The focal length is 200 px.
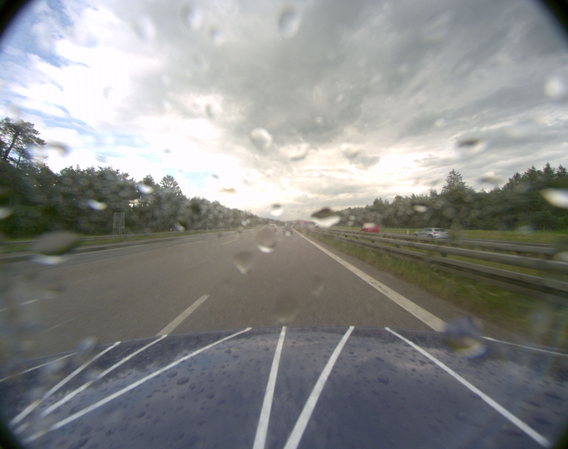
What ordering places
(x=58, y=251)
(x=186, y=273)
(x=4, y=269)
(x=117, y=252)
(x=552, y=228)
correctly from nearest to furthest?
(x=186, y=273) → (x=4, y=269) → (x=117, y=252) → (x=58, y=251) → (x=552, y=228)

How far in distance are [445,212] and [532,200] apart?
20198mm

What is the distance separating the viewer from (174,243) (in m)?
19.9

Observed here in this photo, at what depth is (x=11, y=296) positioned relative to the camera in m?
5.09

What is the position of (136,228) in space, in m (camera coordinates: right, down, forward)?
(-31.66, 0.50, 42.61)

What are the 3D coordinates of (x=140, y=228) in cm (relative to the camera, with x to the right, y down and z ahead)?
(-3164, 33, 4369)

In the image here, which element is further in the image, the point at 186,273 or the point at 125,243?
the point at 125,243

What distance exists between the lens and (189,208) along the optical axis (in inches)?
2514

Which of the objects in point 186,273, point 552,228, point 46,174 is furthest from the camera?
point 552,228

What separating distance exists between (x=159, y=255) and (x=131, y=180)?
40531 millimetres

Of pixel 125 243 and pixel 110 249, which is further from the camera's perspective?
pixel 125 243

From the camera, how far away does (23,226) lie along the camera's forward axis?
23.8m

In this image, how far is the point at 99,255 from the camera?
12638 mm

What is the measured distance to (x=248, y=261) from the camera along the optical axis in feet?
30.6

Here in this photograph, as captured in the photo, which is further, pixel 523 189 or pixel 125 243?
pixel 523 189

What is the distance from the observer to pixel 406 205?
255 feet

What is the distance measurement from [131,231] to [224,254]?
4086 centimetres

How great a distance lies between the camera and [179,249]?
1459 cm

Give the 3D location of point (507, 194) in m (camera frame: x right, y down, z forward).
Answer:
(52.25, -7.47, 46.86)

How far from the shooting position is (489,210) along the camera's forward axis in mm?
49478

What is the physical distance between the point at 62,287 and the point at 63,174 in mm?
57139

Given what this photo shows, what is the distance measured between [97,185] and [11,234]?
11.8m

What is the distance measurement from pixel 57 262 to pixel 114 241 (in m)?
16.6
